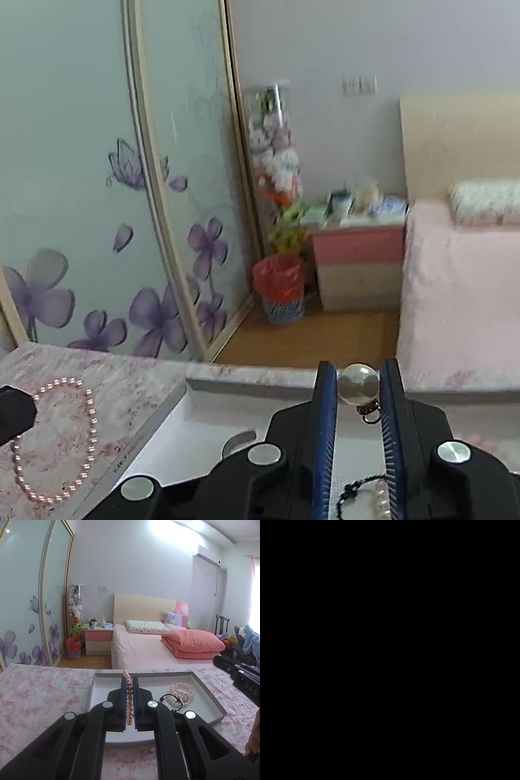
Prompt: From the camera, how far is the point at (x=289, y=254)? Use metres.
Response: 2.22 meters

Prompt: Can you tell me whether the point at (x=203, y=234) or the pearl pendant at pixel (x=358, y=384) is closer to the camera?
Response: The pearl pendant at pixel (x=358, y=384)

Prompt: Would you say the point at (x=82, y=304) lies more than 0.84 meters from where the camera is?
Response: Yes

